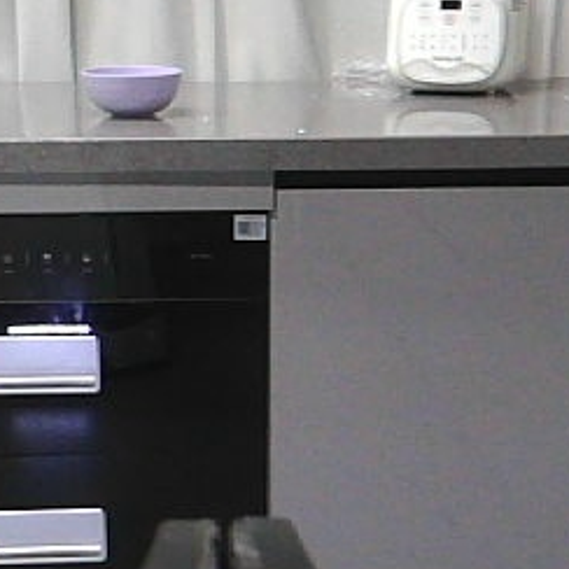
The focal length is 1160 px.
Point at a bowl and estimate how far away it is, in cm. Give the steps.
Pixel: (131, 87)
Endpoints: (85, 92), (176, 92)
Apparent size = 176 - 85 = 91 px
Real size ≈ 11.6 cm
Depth = focal length · real size / apparent size = 1160 · 11.6 / 91 = 147.9 cm
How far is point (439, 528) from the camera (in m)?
1.530
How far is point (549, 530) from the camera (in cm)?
153.8
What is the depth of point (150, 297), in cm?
141.4
